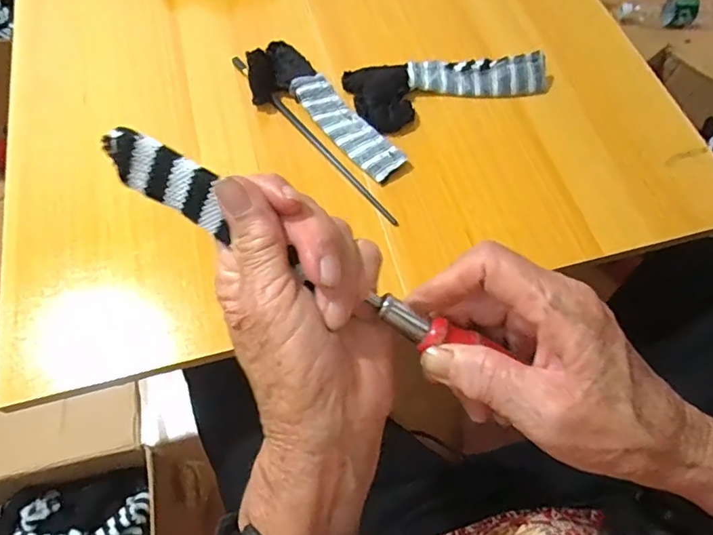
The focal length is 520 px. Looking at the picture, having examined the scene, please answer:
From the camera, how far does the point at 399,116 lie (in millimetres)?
460

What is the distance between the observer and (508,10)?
1.790 ft

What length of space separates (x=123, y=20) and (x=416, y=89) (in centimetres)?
32.0

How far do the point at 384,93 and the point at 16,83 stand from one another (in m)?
0.345

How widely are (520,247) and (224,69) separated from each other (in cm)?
32.4

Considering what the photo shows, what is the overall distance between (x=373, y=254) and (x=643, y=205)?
0.295m

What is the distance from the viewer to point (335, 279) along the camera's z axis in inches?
8.29

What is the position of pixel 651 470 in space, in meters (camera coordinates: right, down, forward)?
(0.119, 0.082, 0.209)

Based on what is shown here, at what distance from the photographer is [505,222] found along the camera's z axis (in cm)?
42.2

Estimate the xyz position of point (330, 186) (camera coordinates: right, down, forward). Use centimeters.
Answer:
(-2.2, -6.9, 44.2)

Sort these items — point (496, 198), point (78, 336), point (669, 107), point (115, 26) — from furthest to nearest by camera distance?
point (115, 26) → point (669, 107) → point (496, 198) → point (78, 336)

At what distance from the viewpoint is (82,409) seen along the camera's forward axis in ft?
2.041

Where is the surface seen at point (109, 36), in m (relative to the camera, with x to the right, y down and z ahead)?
(-0.252, -0.236, 0.527)

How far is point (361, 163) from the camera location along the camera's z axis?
1.447 ft

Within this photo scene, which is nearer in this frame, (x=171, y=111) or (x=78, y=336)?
(x=78, y=336)

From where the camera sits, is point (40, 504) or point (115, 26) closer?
point (115, 26)

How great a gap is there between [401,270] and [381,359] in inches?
6.58

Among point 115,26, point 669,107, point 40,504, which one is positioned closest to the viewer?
point 669,107

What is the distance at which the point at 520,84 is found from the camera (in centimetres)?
47.6

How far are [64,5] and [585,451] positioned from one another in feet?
2.096

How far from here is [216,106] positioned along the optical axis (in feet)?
1.573

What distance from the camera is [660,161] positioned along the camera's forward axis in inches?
17.50

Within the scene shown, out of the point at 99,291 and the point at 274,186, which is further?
the point at 99,291
